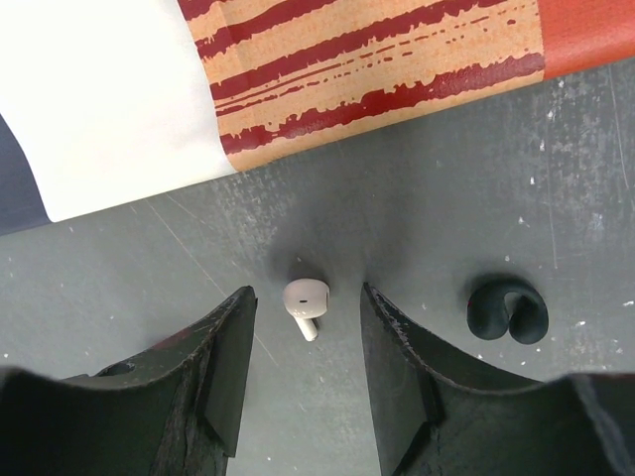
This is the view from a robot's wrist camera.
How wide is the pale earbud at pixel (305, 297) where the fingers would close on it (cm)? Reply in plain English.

I'd estimate 1.5 centimeters.

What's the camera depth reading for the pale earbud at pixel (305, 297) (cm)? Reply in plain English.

Approximately 14.5 centimeters.

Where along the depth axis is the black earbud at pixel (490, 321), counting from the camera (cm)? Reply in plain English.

13.1 centimeters from the camera.

